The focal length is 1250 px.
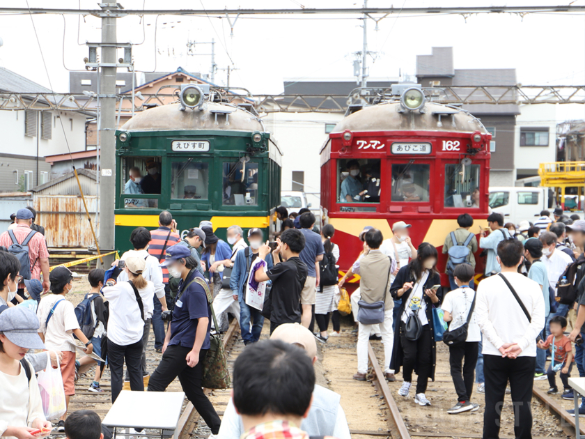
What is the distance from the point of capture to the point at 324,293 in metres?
17.6

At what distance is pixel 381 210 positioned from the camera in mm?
19703

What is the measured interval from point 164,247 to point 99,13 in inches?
376

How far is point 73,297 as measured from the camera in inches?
1037

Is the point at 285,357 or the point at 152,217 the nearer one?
the point at 285,357

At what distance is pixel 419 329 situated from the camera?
1212 cm

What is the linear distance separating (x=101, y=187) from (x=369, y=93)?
22.6ft

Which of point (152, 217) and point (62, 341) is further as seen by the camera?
point (152, 217)

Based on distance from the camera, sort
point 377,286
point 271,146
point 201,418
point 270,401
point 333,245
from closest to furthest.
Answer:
point 270,401, point 201,418, point 377,286, point 333,245, point 271,146

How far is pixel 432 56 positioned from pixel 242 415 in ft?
254

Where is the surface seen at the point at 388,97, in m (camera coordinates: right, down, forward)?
(1.83, -2.34, 23.84)

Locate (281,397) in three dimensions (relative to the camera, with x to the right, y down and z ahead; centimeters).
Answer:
(-3, 50, 353)

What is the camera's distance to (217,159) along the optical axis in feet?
65.7

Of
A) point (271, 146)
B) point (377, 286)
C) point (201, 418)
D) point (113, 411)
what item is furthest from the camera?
point (271, 146)

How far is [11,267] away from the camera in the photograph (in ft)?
26.3

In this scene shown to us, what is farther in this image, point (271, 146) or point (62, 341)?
point (271, 146)

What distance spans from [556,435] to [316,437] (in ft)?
24.6

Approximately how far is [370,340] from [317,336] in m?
1.67

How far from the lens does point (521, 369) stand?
359 inches

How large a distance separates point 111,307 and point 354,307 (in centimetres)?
752

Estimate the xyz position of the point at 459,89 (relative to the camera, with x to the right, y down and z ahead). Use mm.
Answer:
(10662, -8302, 79625)

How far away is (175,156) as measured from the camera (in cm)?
2003

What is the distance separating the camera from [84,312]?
11609 millimetres
